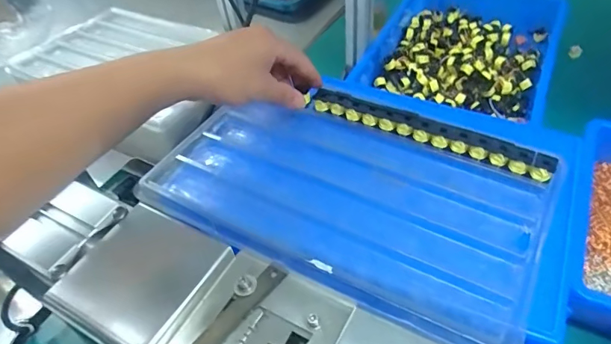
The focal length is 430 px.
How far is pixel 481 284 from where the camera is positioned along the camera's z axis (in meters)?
0.303

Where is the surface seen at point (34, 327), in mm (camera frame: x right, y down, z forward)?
(-273, 158, 444)

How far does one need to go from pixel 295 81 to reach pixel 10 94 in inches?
9.58

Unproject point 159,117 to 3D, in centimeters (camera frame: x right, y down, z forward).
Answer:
(-17.4, -6.6, 52.5)

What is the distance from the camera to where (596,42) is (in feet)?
2.984

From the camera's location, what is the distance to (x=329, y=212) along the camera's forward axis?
0.360 m

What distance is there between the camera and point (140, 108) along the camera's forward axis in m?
0.347

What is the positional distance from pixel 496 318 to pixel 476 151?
0.152 m

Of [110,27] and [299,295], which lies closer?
[299,295]

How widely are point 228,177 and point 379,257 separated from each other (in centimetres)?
15.6

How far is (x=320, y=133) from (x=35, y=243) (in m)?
0.256

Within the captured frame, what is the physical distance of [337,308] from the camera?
0.977 ft

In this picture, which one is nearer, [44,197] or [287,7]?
[44,197]

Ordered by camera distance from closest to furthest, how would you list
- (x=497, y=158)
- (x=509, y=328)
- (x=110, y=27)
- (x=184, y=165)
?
(x=509, y=328)
(x=497, y=158)
(x=184, y=165)
(x=110, y=27)

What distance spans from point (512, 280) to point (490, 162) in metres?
0.114

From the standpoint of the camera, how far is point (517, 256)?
12.34 inches

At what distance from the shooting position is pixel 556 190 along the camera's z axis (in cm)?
34.9

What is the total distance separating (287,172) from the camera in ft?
1.300

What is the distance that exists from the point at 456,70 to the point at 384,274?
0.411 m

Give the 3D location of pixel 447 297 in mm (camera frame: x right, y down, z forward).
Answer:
(102, 89, 299)

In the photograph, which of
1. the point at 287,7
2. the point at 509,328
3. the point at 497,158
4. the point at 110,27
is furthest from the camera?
the point at 287,7

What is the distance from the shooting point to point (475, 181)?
0.369 meters

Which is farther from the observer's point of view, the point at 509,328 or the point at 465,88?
the point at 465,88
